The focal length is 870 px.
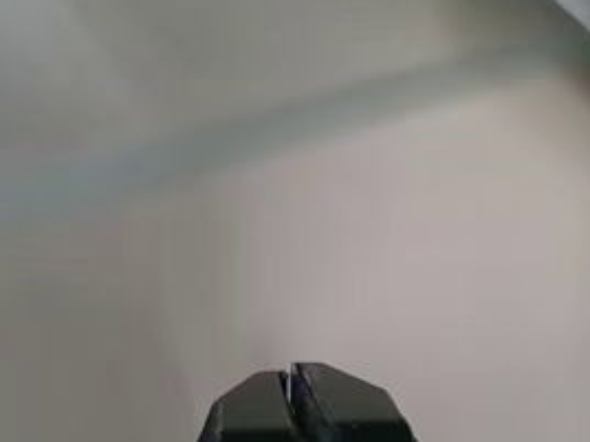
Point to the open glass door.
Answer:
(111,16)

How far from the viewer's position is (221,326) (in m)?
0.130

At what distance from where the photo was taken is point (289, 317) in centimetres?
13.4

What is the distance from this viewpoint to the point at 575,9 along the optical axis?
7.08 inches

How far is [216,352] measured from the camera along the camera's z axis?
126mm

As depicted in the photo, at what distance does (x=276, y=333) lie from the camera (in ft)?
0.431

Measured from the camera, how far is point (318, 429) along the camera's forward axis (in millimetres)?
75
